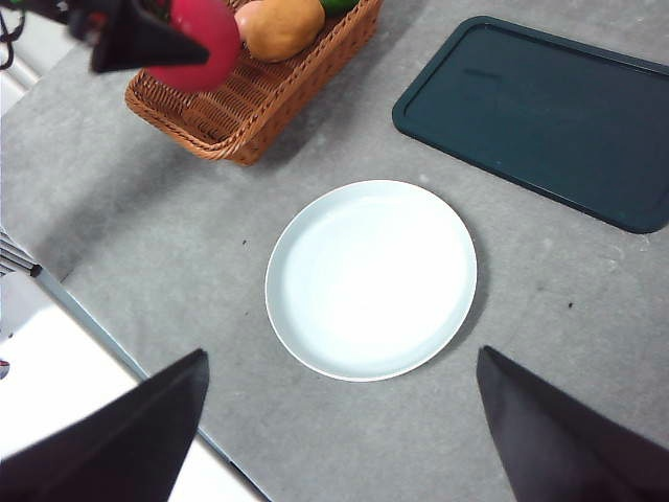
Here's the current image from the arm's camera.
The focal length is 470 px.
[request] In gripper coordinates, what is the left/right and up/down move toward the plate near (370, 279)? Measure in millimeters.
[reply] 24 to the right, 103 down
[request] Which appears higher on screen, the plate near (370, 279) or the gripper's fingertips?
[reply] the plate near (370, 279)
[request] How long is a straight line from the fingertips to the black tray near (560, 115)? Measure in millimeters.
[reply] 397
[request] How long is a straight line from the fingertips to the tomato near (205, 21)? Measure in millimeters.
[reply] 358
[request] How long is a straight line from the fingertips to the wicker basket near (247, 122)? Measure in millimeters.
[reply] 371
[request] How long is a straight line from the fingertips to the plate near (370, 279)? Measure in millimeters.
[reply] 293
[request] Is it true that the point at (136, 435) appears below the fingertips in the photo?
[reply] yes
